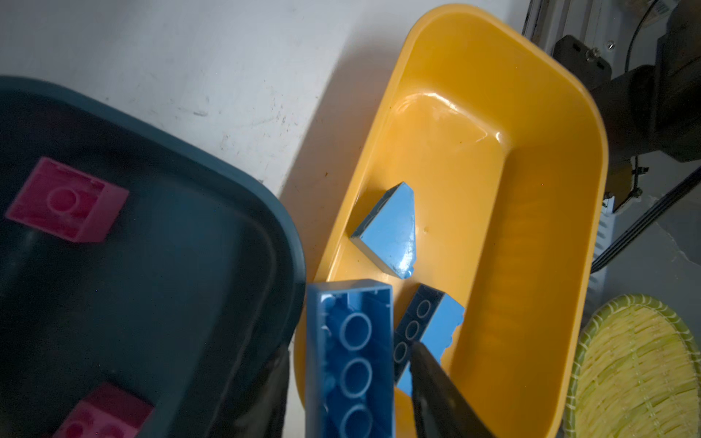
Suppose the image is rotated so its right edge becomes the top edge. Would the pink brick near (69, 204) be above or below the small light blue studded brick near (383, 236)?
Below
Which side, left or right, should the arm veer to avoid clipping the pink brick near (69, 204)?
Right
Of the two sideways gaps around the yellow tray near (487, 130), is the gap to the left border the larger one?
Yes
In a list sorted by decreasing x-coordinate, would an object exactly at the image centre come after or before the yellow tray near (487, 130)?
After
